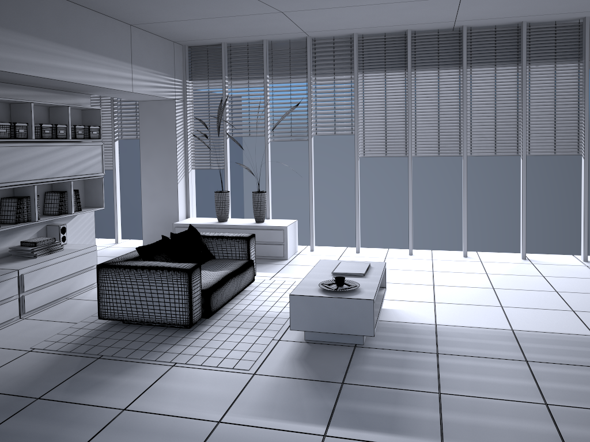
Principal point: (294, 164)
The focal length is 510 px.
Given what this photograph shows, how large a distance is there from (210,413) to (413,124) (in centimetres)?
495

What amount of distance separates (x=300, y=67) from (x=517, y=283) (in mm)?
4129

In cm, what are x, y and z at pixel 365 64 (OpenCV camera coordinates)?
(98, -139, 708)

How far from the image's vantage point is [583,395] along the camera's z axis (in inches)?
121

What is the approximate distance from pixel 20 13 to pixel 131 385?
11.1 feet

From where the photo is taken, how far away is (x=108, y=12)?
5684mm

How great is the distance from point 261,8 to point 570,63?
3.97m

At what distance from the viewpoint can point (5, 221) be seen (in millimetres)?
5023

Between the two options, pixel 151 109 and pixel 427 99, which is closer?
pixel 427 99

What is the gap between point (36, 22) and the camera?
15.7 feet

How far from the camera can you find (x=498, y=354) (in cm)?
369

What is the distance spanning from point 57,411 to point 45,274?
2.19 meters

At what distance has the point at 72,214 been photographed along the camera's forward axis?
18.8 feet

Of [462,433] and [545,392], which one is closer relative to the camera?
[462,433]

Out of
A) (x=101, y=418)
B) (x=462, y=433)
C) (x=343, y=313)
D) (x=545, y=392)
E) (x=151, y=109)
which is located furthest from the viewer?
(x=151, y=109)

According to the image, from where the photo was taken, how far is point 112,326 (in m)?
4.39

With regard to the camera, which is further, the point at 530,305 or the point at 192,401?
the point at 530,305

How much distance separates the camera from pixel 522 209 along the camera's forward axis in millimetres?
6551

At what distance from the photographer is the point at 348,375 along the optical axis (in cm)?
339

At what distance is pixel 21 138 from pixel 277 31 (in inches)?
135

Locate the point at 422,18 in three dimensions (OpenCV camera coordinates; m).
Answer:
(1.57, -1.79, 6.23)

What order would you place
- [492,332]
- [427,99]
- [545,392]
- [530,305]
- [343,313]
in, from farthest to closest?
[427,99] → [530,305] → [492,332] → [343,313] → [545,392]

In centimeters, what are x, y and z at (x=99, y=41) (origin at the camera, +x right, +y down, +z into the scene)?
(-219, -138, 569)
